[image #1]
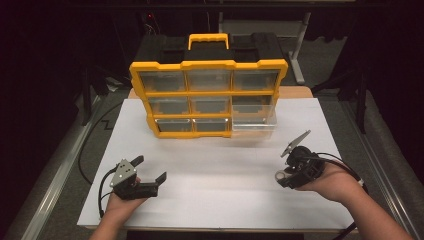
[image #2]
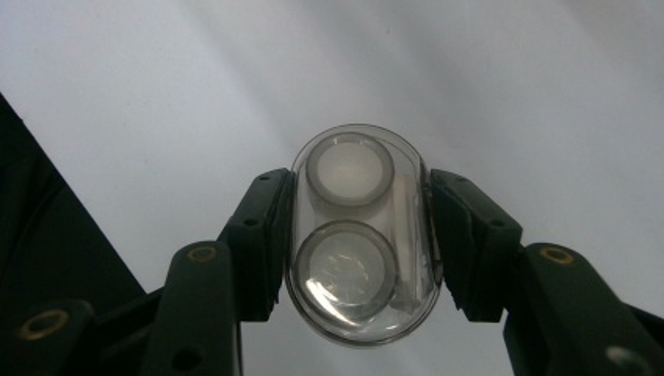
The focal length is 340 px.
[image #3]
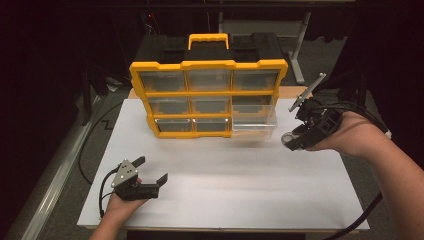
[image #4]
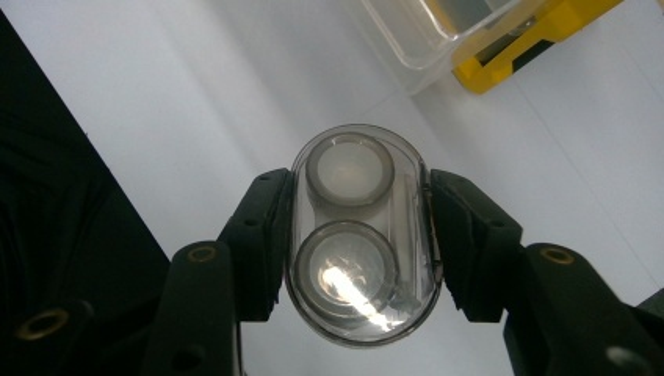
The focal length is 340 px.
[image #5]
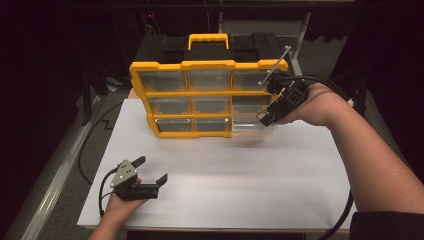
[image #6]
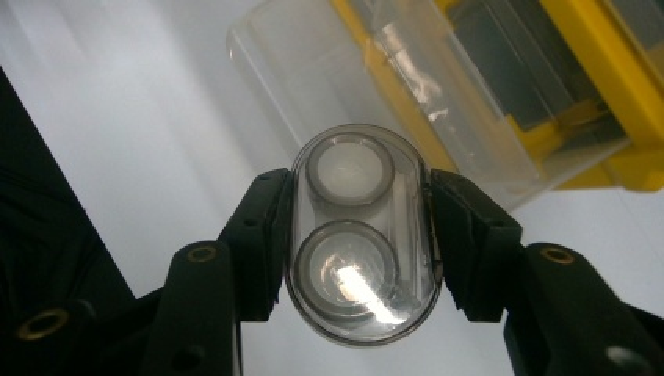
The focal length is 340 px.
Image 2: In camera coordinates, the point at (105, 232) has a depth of 7.0 in.
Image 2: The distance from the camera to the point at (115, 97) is 7.0 in.
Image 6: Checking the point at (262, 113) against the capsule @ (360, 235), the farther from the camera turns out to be the point at (262, 113).
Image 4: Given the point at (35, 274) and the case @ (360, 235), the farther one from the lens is the point at (35, 274).
